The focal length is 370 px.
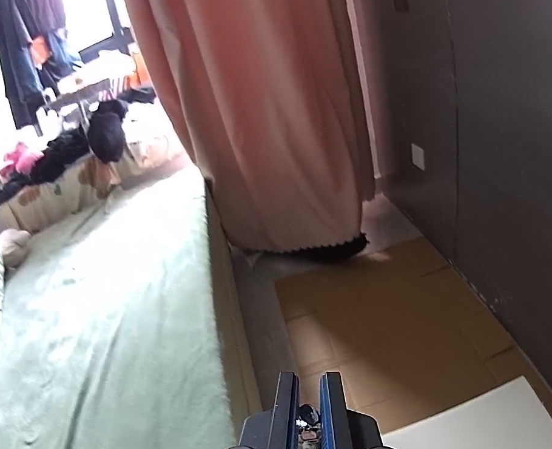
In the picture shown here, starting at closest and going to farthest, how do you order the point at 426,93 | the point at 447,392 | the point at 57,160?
the point at 447,392
the point at 426,93
the point at 57,160

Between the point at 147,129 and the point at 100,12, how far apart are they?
4.043 ft

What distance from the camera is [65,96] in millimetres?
1501

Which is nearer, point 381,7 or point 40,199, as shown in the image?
point 381,7

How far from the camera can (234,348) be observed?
2.796 ft

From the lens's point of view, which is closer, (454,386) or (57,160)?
(454,386)

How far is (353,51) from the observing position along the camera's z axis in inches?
56.78

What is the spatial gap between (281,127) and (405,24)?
1.981 ft

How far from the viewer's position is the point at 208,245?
1.05 m

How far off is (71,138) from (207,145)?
0.82 meters

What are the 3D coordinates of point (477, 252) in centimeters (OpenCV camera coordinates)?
(67.4, 7.4, 112.8)

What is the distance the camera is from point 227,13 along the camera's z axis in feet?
3.96

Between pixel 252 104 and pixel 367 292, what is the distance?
82.7 centimetres

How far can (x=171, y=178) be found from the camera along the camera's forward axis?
156.7 centimetres

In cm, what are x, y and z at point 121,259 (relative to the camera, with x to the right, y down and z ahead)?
(-48.8, 9.5, 110.1)

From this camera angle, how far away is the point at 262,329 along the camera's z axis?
4.313ft

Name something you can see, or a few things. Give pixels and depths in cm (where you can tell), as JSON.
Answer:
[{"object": "pink curtain", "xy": [244, 47], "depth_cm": 127.1}, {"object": "green sheet", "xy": [92, 351], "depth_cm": 77.2}, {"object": "small dark trinket", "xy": [307, 420]}]

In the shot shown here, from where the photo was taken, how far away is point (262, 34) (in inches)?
48.78
